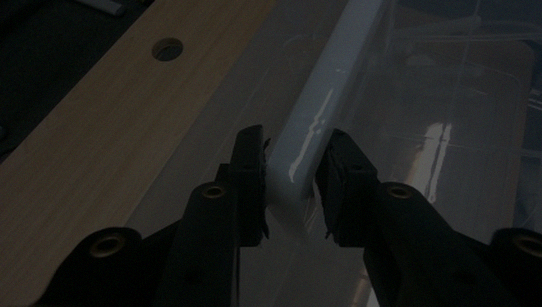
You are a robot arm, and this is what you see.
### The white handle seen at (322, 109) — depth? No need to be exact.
The depth is 103 millimetres.

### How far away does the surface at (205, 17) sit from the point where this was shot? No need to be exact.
460 millimetres, roughly.

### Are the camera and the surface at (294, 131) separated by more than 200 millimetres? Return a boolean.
false

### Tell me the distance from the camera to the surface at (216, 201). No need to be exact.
Approximately 73 millimetres.

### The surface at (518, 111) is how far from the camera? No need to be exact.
It's about 375 millimetres away.

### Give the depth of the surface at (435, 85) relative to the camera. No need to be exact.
The depth is 392 millimetres.

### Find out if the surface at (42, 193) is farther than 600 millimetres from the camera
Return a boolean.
false

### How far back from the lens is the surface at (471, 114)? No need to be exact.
It's roughly 374 millimetres from the lens.

